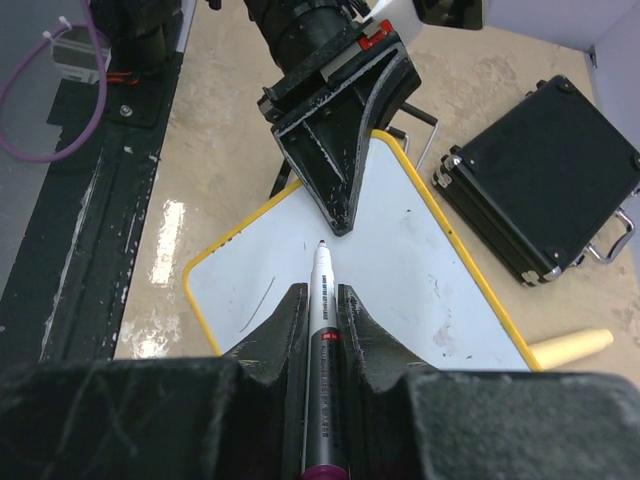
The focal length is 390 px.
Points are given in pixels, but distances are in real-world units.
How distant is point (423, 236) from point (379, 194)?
4.0 centimetres

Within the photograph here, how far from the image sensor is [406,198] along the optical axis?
10.12 inches

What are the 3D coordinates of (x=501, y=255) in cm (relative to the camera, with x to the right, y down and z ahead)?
(23.5, 1.3, 53.0)

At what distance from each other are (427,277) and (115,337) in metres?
0.327

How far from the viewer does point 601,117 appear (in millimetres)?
601

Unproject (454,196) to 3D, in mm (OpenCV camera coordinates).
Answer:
(173, -68, 536)

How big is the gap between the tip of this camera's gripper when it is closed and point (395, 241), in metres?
0.122

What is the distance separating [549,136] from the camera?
0.561 m

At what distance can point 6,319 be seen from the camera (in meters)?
0.379

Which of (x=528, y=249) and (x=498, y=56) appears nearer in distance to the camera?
(x=528, y=249)

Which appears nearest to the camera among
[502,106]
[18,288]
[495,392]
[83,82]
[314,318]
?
[495,392]

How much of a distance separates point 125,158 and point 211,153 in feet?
0.327

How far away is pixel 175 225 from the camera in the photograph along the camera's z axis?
1.497 feet

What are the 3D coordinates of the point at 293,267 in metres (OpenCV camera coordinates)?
(-0.025, 0.016, 0.289)

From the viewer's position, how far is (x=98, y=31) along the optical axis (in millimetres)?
433

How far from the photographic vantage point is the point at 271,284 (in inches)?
11.60

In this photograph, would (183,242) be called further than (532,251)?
No

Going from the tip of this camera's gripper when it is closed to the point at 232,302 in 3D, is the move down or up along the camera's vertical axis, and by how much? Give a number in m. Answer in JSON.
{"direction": "down", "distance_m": 0.026}

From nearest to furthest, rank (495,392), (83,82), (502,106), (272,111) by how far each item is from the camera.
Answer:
(495,392), (272,111), (83,82), (502,106)

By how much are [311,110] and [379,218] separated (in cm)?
8.3

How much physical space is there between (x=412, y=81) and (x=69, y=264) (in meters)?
0.382

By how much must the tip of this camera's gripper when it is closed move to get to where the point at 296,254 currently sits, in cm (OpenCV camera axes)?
(-2.2, -1.2, 13.9)

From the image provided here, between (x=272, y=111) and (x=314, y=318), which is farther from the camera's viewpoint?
(x=272, y=111)

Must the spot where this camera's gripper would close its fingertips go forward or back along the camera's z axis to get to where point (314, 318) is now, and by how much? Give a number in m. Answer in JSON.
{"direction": "back", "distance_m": 0.025}

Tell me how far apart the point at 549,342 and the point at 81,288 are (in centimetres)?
54.7

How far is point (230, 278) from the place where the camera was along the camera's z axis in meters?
0.308

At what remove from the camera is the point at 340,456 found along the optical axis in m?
0.064
